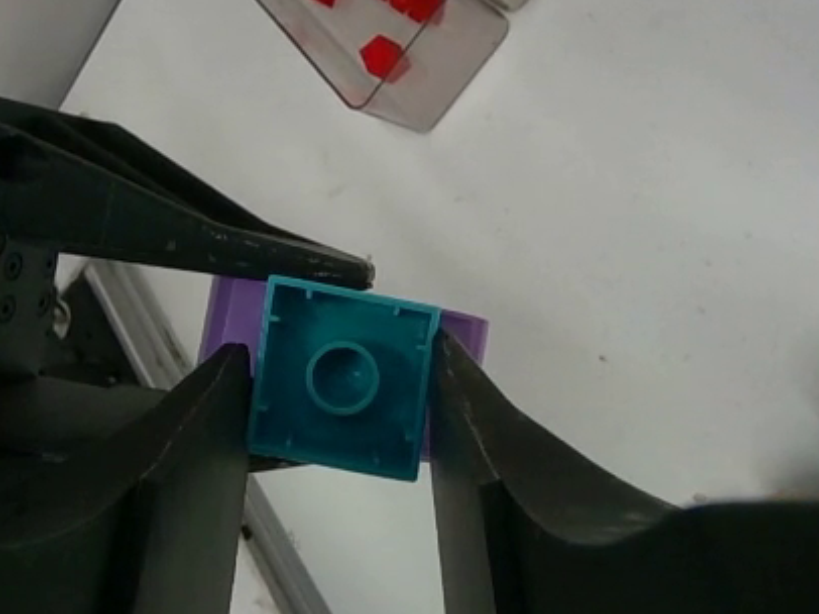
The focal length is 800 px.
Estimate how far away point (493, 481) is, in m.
0.081
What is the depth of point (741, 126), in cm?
33.5
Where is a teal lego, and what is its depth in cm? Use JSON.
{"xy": [341, 378], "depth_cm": 14.5}
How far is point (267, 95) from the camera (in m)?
0.514
